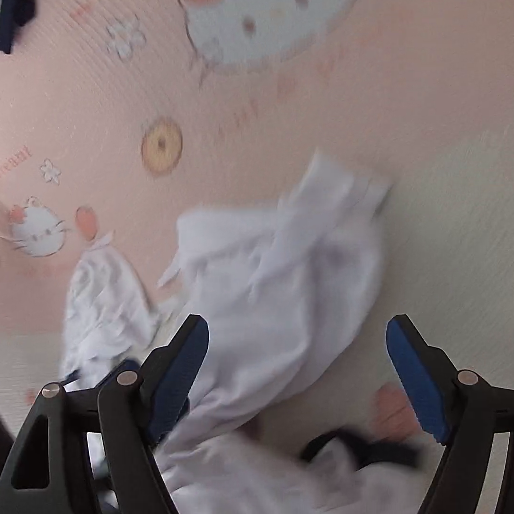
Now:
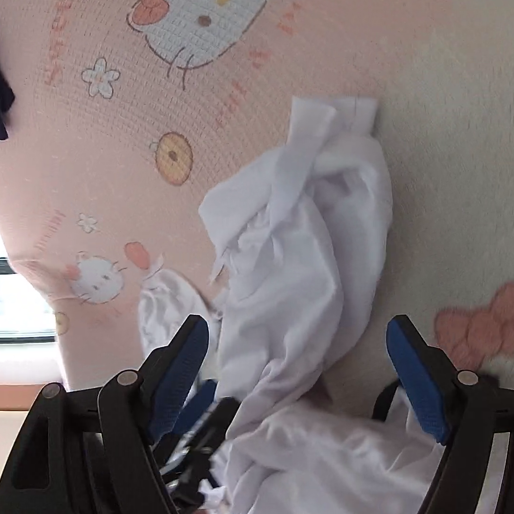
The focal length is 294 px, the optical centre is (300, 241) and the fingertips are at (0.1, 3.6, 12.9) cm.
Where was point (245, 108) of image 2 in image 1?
[253, 129]
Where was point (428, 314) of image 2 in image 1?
[375, 384]
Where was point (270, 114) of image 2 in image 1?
[275, 146]
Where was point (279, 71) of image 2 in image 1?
[300, 109]
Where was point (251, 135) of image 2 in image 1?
[249, 159]
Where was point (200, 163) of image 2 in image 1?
[186, 164]
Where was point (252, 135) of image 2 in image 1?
[251, 159]
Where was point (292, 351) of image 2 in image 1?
[246, 389]
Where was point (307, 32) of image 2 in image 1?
[342, 83]
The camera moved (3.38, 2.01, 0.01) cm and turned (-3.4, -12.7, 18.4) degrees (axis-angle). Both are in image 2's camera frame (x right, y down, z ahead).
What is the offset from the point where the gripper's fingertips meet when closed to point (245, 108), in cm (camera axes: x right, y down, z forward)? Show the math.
Same point in image 1: (253, 129)
Lens distortion: noticeable, but triangulation still works here
Without the rotation = (253, 129) rotated by (3.4, 12.7, -18.4) degrees = (282, 122)
Disparity in x = 282 - 245 = 37 px
Pixels from centre = 282 - 300 = -18 px
Depth = (focal length · move right - pixels from centre · move ahead) / disparity = (294 · 3.38 - (-18) · 0.01) / 37 = (993.72 - (-0.18)) / 37 = 993.9 / 37 = 26.9 cm
Right of the camera ≈ -5.4 cm
Down from the camera ≈ -13.3 cm
Offset = (right, down, depth) - fingertips = (-5.4, -13.3, 26.9) - (0.1, 3.6, 12.9) = (-5.5, -16.9, 14.0) cm
Is that point where the fingertips would close? no
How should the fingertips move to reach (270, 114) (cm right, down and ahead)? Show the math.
Same point in image 1: (275, 146)
Lens distortion: small
Without the rotation = (275, 146) rotated by (3.4, 12.7, -18.4) degrees = (307, 130)
Disparity in x = 307 - 270 = 37 px
Pixels from centre = 307 - 300 = 7 px
Depth = (focal length · move right - pixels from centre · move ahead) / disparity = (294 · 3.38 - 7 · 0.01) / 37 = (993.72 - 0.07) / 37 = 993.65 / 37 = 26.9 cm
Right of the camera ≈ -3.0 cm
Down from the camera ≈ -12.5 cm
Offset = (right, down, depth) - fingertips = (-3.0, -12.5, 26.9) - (0.1, 3.6, 12.9) = (-3.1, -16.1, 14.0) cm
Is that point where the fingertips would close? no
